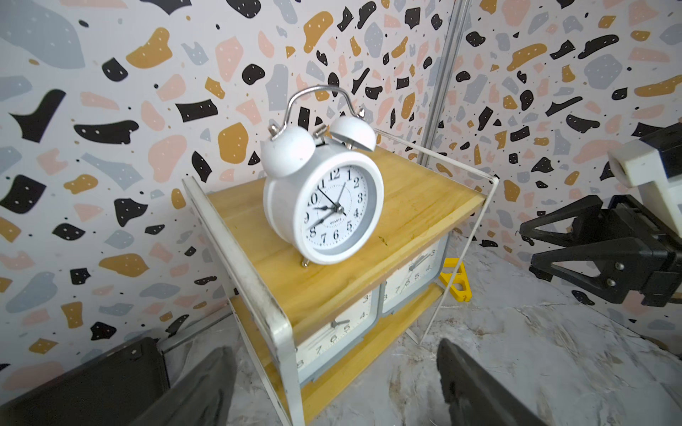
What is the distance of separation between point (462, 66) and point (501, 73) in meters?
0.099

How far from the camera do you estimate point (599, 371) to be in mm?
466

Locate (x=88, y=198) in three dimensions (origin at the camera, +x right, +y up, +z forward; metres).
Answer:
(-0.323, 0.029, 0.311)

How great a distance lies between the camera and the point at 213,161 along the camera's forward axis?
1.308 feet

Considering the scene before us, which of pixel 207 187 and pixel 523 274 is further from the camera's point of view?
pixel 523 274

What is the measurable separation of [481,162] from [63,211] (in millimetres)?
881

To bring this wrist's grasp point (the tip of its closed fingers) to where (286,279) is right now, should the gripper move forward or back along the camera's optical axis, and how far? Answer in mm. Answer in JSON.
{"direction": "forward", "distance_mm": 89}

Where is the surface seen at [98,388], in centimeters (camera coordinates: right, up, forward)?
(-35.9, -23.5, 35.8)

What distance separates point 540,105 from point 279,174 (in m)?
0.700

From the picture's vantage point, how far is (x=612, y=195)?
0.531m

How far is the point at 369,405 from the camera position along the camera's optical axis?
40.9cm

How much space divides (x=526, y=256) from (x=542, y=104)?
388mm

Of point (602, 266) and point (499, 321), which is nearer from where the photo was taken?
point (602, 266)

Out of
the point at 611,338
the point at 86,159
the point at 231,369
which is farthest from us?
the point at 611,338

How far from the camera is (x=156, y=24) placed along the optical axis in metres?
0.285

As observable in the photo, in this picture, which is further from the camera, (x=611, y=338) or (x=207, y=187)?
(x=611, y=338)

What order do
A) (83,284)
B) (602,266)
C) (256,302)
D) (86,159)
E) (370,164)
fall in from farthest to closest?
(83,284) > (86,159) > (602,266) > (370,164) > (256,302)

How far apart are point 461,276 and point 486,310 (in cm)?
8.8

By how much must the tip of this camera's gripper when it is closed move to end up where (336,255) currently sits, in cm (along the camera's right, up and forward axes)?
(-0.1, 2.6, 8.7)

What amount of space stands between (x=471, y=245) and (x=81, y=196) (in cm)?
85.5

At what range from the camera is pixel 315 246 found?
0.590ft

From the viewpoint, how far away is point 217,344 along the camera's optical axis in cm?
47.5

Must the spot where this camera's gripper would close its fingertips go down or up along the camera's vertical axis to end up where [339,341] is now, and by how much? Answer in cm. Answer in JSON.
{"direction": "down", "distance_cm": 8.3}

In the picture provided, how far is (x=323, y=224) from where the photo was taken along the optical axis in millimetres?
178

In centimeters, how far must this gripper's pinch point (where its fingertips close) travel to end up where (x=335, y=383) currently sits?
23.3

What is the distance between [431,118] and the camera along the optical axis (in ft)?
2.422

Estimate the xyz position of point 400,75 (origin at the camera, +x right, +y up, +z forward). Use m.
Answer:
(0.157, 0.335, 0.587)
